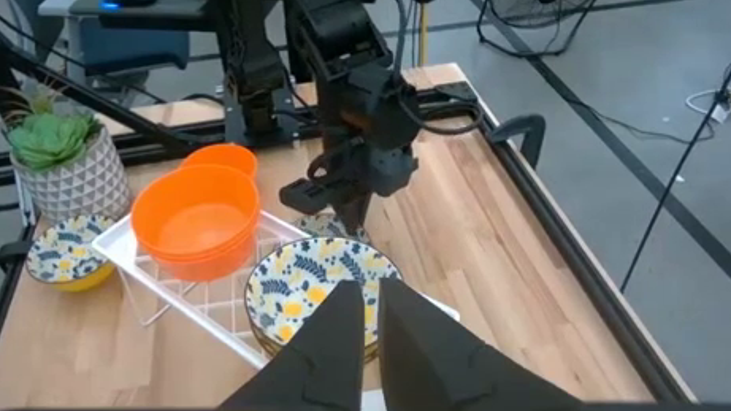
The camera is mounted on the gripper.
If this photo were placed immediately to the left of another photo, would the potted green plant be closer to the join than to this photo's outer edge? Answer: no
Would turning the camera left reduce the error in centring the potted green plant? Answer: yes
